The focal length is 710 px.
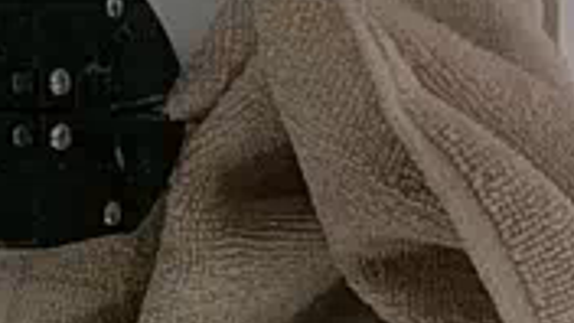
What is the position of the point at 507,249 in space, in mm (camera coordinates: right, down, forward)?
(47, 19, 147)

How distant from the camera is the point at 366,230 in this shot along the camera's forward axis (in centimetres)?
17.3

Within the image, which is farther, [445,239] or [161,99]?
[161,99]

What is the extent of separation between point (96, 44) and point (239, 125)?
0.139 ft

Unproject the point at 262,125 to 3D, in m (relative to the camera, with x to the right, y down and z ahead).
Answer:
(-0.006, -0.010, 0.201)

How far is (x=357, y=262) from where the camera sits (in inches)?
7.11

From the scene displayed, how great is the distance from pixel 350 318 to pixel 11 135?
0.107 metres

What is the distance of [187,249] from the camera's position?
19.9 centimetres

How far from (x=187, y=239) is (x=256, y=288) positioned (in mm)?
23

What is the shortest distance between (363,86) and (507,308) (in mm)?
58

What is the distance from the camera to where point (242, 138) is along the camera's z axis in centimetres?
20.1

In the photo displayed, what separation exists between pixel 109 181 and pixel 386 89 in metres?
0.074

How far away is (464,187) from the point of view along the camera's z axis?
0.480ft

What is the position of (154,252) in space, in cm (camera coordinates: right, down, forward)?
(-3.6, 2.6, 21.5)

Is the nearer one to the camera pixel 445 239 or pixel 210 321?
pixel 445 239

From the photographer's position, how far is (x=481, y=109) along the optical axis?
17.8cm

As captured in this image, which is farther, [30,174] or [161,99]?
[161,99]

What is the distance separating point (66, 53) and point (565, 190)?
0.129 meters

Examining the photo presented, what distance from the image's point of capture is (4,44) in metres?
0.161

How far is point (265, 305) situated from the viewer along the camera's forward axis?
203 millimetres

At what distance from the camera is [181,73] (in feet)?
0.683
